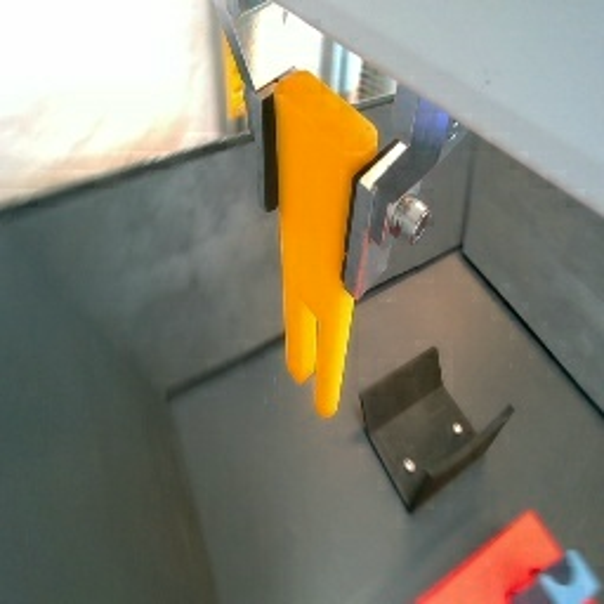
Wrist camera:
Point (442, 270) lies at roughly 60.2 centimeters from the camera.
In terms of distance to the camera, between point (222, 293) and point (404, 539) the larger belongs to point (222, 293).
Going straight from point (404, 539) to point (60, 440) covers 33.8 centimeters.
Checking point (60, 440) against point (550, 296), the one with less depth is point (60, 440).
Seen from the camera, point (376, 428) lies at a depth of 44.1 centimeters.
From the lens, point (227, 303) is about 48.0 centimeters away.
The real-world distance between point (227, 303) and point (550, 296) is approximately 45.9 centimeters.
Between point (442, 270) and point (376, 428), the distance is 26.5 centimeters.
